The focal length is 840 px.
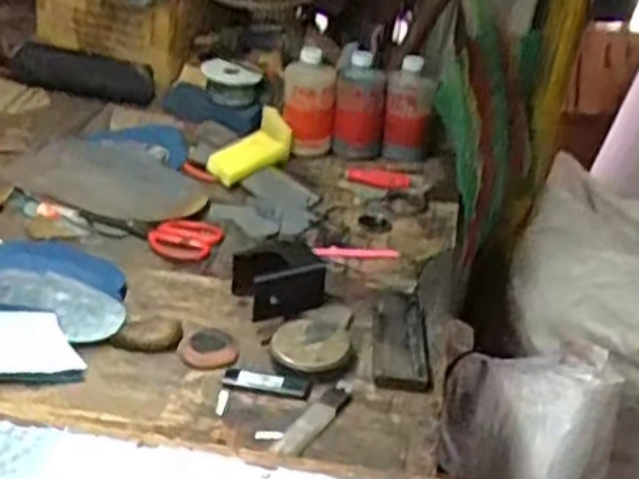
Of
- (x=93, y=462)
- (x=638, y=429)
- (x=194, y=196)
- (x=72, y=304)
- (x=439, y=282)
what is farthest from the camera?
(x=638, y=429)

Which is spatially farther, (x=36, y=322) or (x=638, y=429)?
(x=638, y=429)

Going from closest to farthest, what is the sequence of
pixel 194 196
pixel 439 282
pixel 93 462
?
pixel 93 462, pixel 439 282, pixel 194 196

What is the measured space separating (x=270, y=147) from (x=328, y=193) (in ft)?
0.34

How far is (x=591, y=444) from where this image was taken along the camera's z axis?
3.360 ft

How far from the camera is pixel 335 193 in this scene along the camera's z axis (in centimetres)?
117.8

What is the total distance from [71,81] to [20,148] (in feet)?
0.90

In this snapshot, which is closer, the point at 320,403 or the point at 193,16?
the point at 320,403

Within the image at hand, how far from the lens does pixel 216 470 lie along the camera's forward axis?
0.66 metres

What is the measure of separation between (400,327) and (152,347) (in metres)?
0.25

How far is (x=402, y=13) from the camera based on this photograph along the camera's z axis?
1.87m

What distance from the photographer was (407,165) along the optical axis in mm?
1258

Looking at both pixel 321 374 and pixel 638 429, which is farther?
pixel 638 429

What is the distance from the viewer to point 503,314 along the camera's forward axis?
59.34 inches

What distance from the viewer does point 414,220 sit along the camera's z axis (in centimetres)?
113.1

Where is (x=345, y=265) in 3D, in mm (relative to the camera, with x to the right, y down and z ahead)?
(31, 31, 1033)

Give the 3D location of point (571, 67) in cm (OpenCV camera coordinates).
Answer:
(60.6, -41.4, 200.1)

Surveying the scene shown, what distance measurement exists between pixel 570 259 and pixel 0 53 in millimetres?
997

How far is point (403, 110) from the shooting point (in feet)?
4.12

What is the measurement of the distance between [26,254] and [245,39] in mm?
626

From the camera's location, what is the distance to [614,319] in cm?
122.0

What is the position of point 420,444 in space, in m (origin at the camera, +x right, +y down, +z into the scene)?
(0.090, 0.181, 0.739)

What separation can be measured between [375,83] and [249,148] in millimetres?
230
